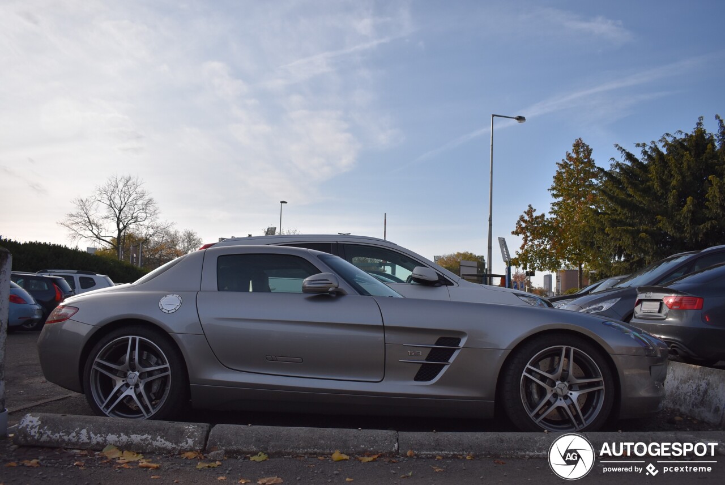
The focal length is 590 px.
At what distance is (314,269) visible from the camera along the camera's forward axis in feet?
14.8

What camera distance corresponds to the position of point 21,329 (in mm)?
13742

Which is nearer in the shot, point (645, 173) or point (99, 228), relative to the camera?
point (645, 173)

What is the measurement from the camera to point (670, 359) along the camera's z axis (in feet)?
20.7

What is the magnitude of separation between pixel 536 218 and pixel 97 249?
147ft

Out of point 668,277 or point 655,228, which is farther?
point 655,228

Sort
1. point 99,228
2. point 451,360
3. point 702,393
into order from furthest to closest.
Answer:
point 99,228
point 702,393
point 451,360

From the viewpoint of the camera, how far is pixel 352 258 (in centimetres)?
673

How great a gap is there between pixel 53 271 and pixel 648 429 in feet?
65.3

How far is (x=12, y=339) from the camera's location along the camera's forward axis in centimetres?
1221

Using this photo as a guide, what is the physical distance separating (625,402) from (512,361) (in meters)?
0.80

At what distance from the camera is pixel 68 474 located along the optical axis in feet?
10.5

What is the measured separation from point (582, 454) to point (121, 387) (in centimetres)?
309

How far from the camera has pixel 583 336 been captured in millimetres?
4027

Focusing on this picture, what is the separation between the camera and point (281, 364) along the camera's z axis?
407cm

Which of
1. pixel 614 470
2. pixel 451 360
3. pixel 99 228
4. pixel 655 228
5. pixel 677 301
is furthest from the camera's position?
pixel 99 228

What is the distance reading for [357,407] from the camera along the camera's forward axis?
401 centimetres

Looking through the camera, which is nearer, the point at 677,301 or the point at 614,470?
the point at 614,470

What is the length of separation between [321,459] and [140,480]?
1004 mm

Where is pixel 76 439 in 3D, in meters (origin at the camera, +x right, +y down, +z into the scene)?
(-1.75, 1.21, 3.61)

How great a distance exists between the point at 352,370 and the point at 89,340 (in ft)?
6.40

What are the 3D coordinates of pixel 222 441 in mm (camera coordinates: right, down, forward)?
(-850, 1212, 3586)

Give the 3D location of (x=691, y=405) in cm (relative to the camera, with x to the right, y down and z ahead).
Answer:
(273, 135, 488)
